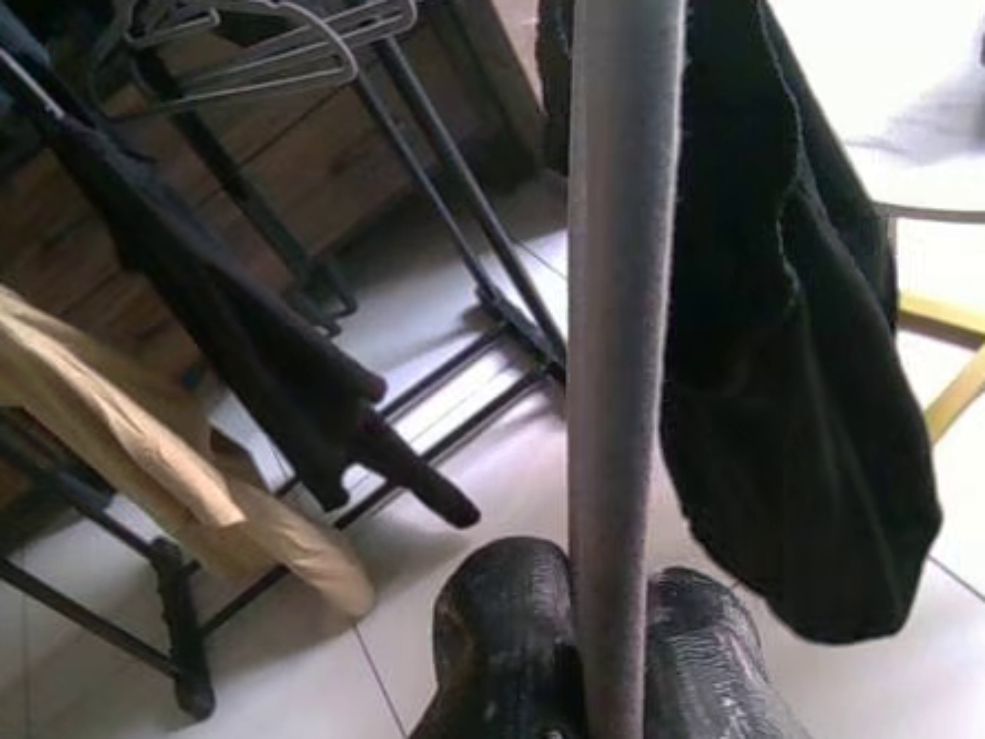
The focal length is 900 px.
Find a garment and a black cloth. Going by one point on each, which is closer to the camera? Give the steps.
Garment: pixel (116, 413), depth ≈ 82.2 cm
Black cloth: pixel (305, 391), depth ≈ 95.8 cm
Comparison: 82.2 < 95.8
Closer: garment
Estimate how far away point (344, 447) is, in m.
0.999
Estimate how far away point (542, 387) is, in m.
1.271
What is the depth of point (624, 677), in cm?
6.4
